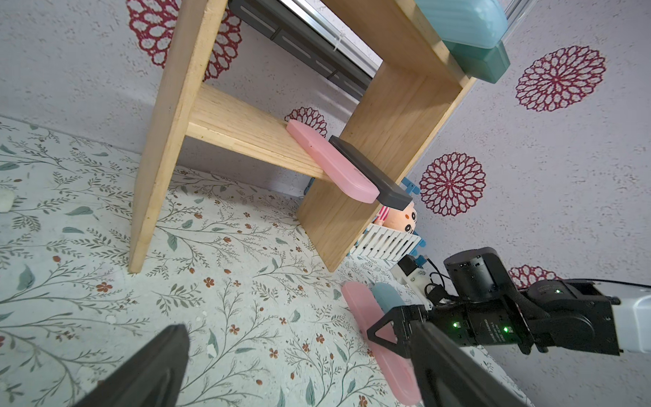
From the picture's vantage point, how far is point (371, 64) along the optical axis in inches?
25.55

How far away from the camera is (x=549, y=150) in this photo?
70.9cm

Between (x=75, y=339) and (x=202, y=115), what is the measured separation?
0.247m

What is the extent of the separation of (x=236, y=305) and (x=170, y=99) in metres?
0.268

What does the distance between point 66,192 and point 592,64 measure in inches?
45.25

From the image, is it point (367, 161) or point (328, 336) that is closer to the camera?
point (328, 336)

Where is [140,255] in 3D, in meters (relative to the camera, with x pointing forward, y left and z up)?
(0.291, 0.234, -0.061)

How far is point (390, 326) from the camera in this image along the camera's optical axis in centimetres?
44.1

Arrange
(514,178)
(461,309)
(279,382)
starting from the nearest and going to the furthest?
1. (279,382)
2. (461,309)
3. (514,178)

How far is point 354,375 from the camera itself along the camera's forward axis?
38.2 centimetres

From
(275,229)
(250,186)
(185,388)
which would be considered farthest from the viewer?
(250,186)

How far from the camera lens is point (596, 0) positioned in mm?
680

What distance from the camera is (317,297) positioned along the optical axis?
46.3cm

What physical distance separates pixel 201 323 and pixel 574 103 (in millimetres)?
971

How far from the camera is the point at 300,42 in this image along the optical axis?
18.89 inches

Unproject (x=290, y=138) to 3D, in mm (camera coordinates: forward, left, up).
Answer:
(421, 64, 106)

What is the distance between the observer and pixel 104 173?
38.8cm

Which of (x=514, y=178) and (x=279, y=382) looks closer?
(x=279, y=382)

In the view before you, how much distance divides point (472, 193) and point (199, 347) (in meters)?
0.846

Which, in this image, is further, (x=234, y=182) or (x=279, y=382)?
(x=234, y=182)

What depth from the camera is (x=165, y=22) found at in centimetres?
44.0

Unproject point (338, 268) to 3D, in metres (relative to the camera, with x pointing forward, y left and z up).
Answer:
(0.573, -0.025, -0.141)

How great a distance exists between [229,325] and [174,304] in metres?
0.075
